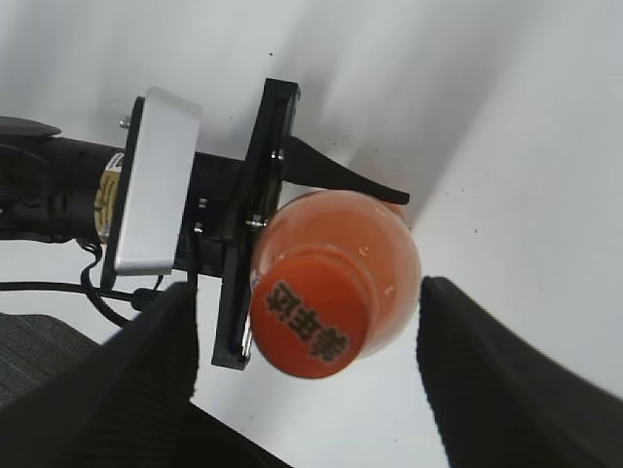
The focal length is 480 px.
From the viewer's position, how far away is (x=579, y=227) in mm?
313

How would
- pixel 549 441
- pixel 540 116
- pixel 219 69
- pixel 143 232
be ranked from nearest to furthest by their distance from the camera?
pixel 549 441 < pixel 143 232 < pixel 540 116 < pixel 219 69

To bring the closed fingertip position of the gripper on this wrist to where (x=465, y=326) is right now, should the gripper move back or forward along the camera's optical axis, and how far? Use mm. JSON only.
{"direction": "back", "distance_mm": 28}

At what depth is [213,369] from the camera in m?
0.37

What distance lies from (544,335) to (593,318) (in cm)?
3.2

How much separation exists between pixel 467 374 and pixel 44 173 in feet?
0.78

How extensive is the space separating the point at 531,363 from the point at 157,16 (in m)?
0.36

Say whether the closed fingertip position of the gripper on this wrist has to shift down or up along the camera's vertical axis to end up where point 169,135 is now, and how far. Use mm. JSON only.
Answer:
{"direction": "up", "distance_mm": 56}

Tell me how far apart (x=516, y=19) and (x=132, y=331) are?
312 mm

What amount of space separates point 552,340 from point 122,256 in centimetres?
27.9

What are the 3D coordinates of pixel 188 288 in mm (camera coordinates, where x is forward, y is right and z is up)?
(113, -30, -17)

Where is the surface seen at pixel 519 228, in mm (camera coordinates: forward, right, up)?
(320, 137, -9)

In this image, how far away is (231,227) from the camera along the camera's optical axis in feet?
0.76

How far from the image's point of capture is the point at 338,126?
338 millimetres

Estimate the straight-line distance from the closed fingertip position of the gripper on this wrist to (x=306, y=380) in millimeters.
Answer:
254

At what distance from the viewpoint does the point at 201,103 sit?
0.35 meters

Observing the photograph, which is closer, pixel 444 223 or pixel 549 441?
pixel 549 441

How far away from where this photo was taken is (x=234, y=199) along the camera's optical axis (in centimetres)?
23.6

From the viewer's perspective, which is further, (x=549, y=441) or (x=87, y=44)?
(x=87, y=44)

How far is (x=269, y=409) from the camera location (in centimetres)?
36.3

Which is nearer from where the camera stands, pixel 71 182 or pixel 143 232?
pixel 143 232

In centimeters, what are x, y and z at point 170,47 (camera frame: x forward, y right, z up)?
(35.6, -10.6, 12.5)

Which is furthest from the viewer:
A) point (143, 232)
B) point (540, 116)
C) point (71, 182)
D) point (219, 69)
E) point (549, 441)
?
point (219, 69)

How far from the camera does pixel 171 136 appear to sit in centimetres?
18.4

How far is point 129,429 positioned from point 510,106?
304 mm

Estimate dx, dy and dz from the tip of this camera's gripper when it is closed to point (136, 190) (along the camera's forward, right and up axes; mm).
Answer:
(61, -66, 35)

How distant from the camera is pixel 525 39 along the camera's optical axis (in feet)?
1.02
